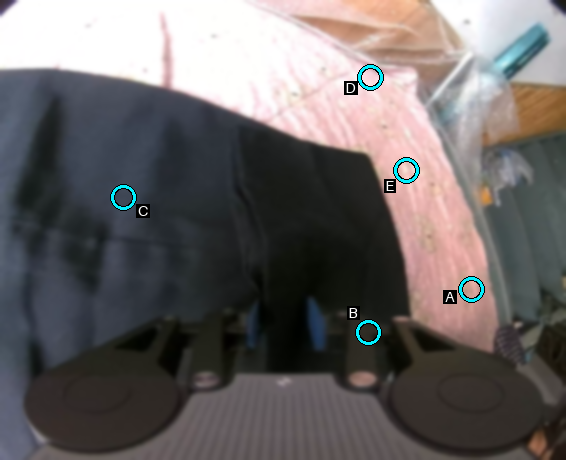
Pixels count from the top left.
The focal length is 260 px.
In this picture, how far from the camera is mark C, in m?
Mark C sits 0.137 m from the camera.
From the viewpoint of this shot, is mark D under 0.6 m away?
yes
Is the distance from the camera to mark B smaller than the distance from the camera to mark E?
yes
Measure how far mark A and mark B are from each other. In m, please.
Between mark A and mark B, the distance is 0.393 m.
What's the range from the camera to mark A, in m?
Looking through the camera, mark A is about 0.355 m away.
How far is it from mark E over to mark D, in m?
Going straight from mark E to mark D covers 0.224 m.
